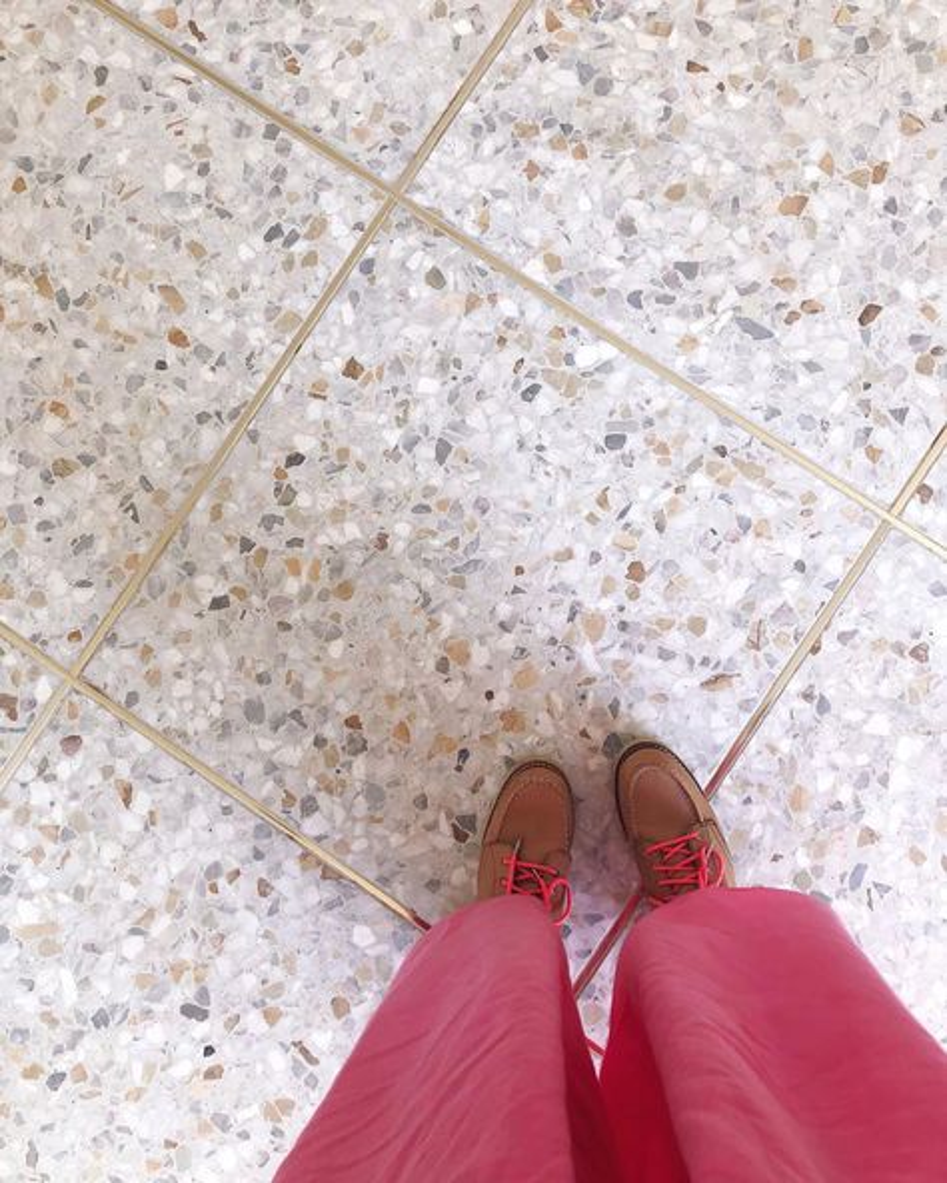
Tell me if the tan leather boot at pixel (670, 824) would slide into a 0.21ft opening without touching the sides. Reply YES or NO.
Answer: NO
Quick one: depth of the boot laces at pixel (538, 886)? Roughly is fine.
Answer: approx. 5ft
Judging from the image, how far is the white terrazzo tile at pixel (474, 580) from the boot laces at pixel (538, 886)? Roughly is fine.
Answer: approx. 1ft
